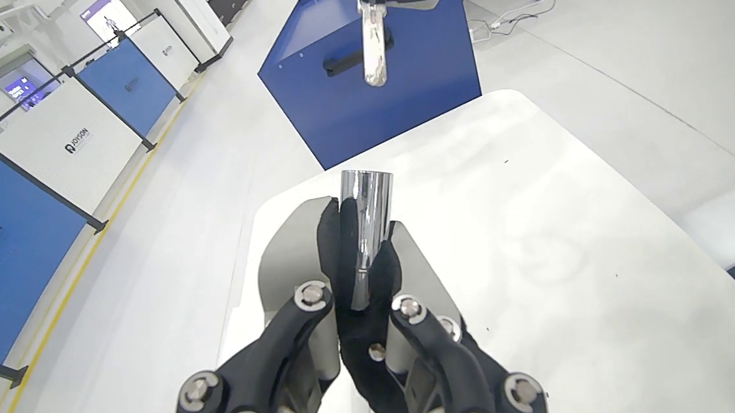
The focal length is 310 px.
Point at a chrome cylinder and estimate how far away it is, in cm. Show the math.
Position in the image: (367, 192)
Opposite edges: (357, 309), (367, 171)
Size in the image = sqrt((367 - 357)^2 + (309 - 171)^2) = 138 px
Physical size ≈ 4.9 cm
Depth = focal length * physical size / size in the image = 310 * 4.9 / 138 = 11.0 cm
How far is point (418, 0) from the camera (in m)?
0.111
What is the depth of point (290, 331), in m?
0.077
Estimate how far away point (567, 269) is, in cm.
34.2
